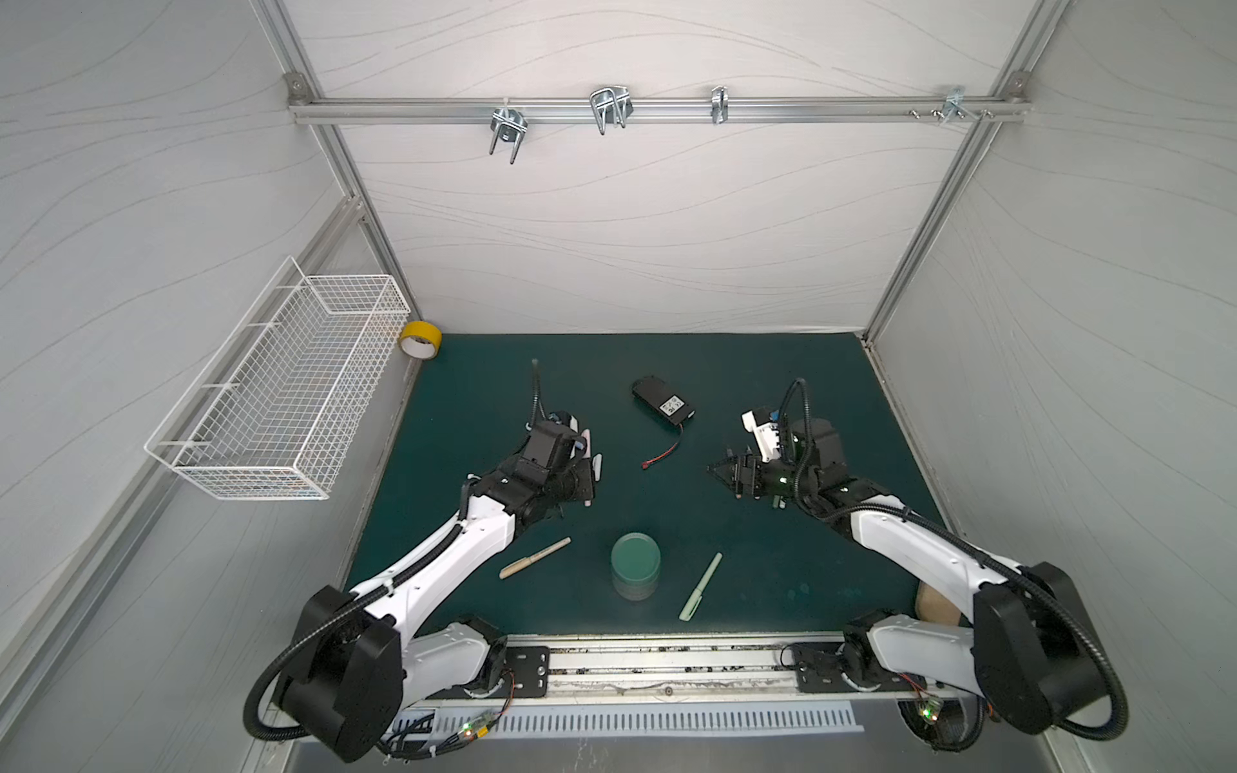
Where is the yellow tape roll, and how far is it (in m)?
(419, 337), 1.164 m
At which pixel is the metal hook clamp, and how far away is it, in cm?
(611, 104), 78.6 cm
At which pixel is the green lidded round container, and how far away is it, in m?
(635, 558), 0.768 m
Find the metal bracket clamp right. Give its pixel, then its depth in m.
(956, 102), 0.783 m
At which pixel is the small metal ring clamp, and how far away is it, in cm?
(720, 109), 79.7 cm
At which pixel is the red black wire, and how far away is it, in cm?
(651, 460), 99.8 cm
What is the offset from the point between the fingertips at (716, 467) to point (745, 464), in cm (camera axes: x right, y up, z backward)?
3.1, 2.0, 8.2
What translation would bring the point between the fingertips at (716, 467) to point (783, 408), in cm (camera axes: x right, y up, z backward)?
9.0, 11.3, 9.5
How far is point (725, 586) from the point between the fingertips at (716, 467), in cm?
21.1
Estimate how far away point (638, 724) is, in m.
0.713
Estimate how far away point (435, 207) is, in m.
0.987
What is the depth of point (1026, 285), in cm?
80.2
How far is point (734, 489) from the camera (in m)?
0.768
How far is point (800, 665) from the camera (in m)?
0.755
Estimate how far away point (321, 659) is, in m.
0.432
